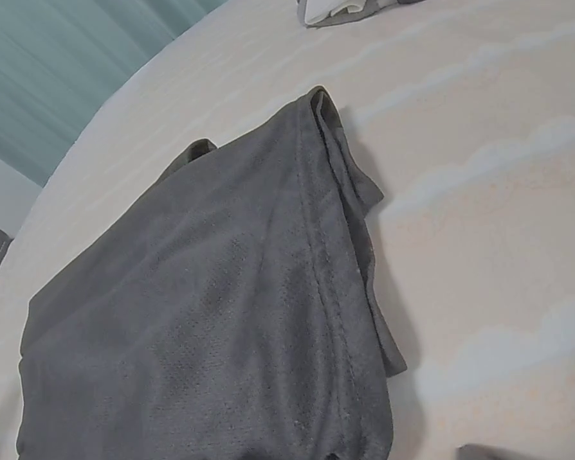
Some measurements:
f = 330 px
1. Does the point at x=190, y=89 lie beyond 39 inches of the camera?
Options: No | Yes
No
2. The point at x=524, y=430 nearer to the lens than the point at x=66, y=48?
Options: Yes | No
Yes
3. How far is the point at x=49, y=252 located from the point at x=419, y=261?
Options: 46.5 inches | 23.0 inches
23.0 inches
4. closer to camera: the point at x=427, y=130 or the point at x=452, y=186?
Options: the point at x=427, y=130 | the point at x=452, y=186
the point at x=452, y=186
5. Find the distance between the point at x=419, y=261 and the camera.
Options: 9.5 inches | 1.1 inches | 4.6 inches | 2.2 inches
4.6 inches
6. What's the camera's distance to the point at x=49, y=252?
Options: 11.4 inches | 19.5 inches
19.5 inches
7. Estimate the true distance between the point at x=190, y=89 and the point at x=66, y=48.
Options: 118.9 inches | 64.9 inches
64.9 inches
